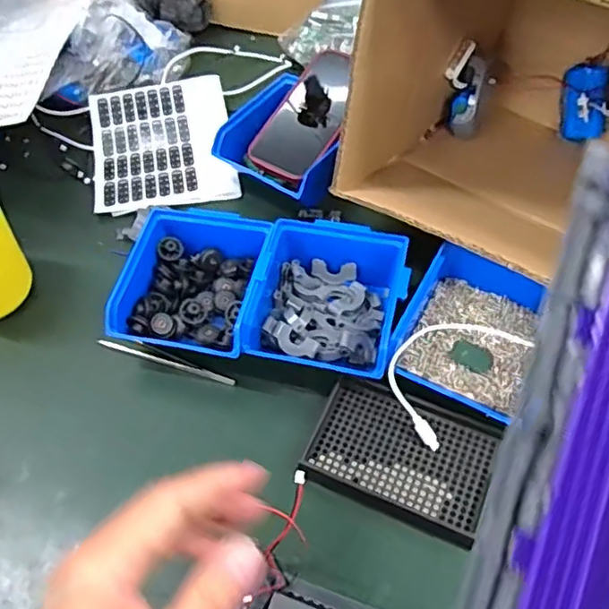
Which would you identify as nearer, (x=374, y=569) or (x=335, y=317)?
(x=374, y=569)

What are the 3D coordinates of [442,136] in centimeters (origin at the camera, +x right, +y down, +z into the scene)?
(14.3, -17.4, 66.5)

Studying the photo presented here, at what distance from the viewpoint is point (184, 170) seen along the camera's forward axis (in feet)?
2.245

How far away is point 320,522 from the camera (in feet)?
1.458

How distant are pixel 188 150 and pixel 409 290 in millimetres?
350

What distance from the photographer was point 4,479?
1.551 ft

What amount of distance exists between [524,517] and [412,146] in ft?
1.496

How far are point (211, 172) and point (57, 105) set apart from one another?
0.723ft

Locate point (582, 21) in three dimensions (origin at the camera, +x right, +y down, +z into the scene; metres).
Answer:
(0.273, -0.279, 0.647)

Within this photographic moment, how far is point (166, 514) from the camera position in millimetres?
267

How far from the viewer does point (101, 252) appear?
619 millimetres

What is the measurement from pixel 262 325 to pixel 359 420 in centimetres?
11.7

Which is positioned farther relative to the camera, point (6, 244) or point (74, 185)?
point (74, 185)

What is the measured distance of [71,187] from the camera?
68.1cm

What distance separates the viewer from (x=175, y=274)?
1.849 ft

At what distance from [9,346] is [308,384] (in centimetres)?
28.9

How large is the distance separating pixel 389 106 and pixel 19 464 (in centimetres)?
45.0

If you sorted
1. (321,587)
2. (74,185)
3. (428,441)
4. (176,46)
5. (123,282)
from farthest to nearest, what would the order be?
(176,46)
(74,185)
(123,282)
(428,441)
(321,587)

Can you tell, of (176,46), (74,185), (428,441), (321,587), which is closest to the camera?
(321,587)

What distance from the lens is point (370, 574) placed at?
1.399 feet

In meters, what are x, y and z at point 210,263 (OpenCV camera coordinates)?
(-0.091, -0.038, 0.576)

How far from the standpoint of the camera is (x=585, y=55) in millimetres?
649
